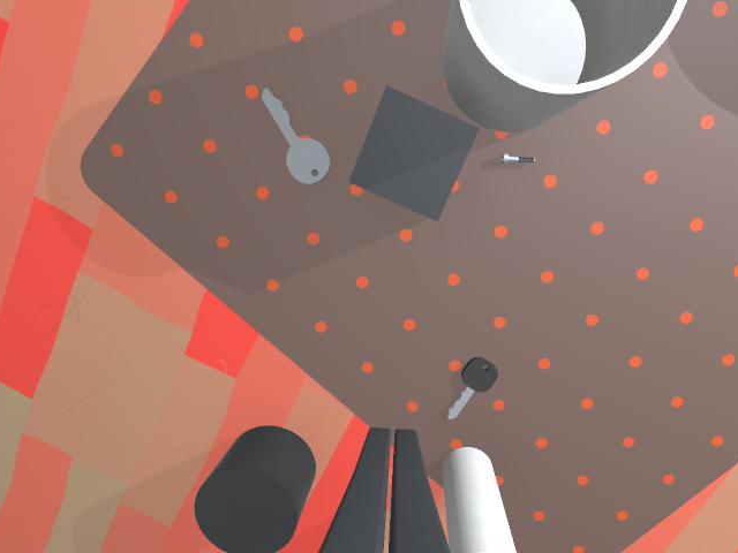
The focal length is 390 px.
From where the picture was taken, the key at (474, 383) is about 9.3 inches away.
Measured from the camera, the bolt at (516, 159) is 8.1 inches away.
Between the surface at (444, 418) and the key at (474, 383), the distance is 1.3 inches.
The camera is separated from the cylinder at (474, 505) by 7.9 inches.
The depth at the cube at (413, 153) is 6.8 inches.
The estimated distance from the cube at (413, 153) to the bolt at (516, 159) is 2.7 inches.
